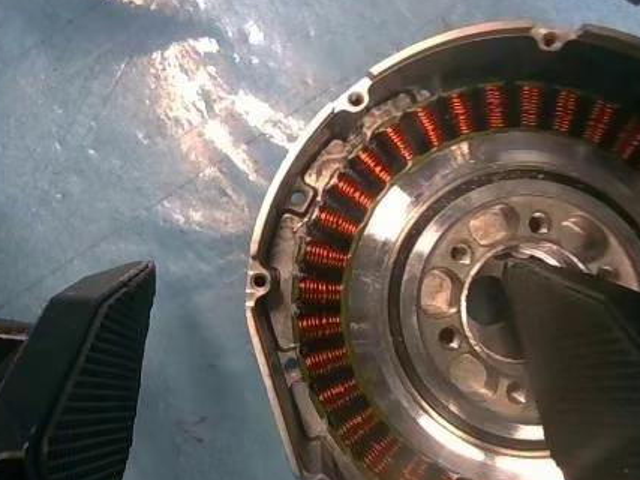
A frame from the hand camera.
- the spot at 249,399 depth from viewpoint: 13.9 cm.
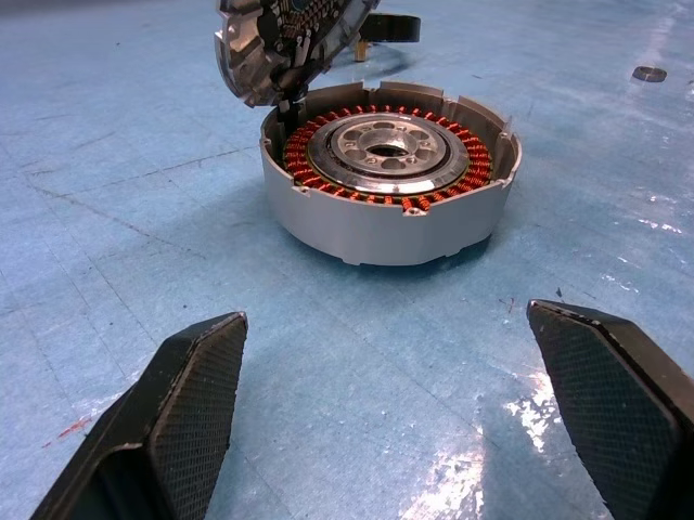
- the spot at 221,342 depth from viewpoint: 8.9 cm.
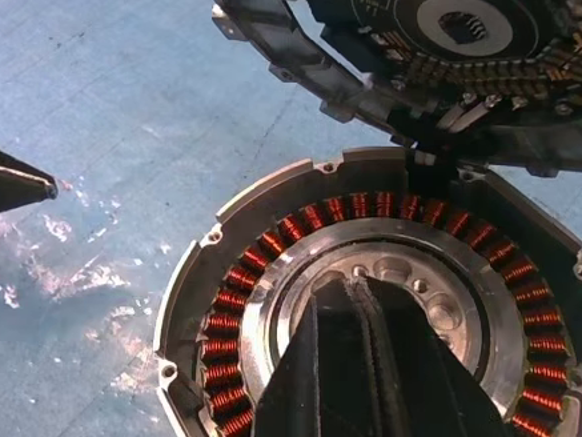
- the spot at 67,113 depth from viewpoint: 22.4 cm.
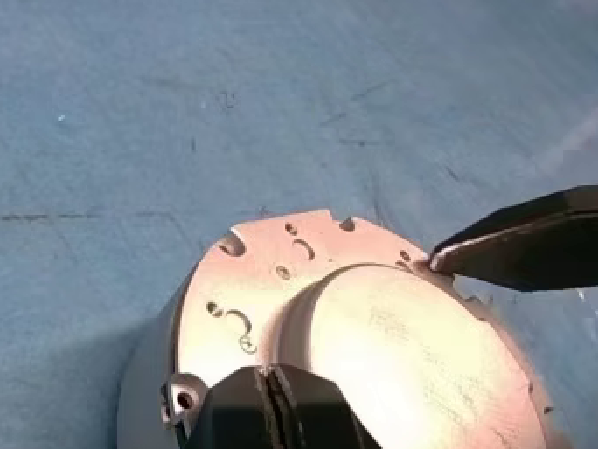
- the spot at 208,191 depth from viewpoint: 20.9 cm.
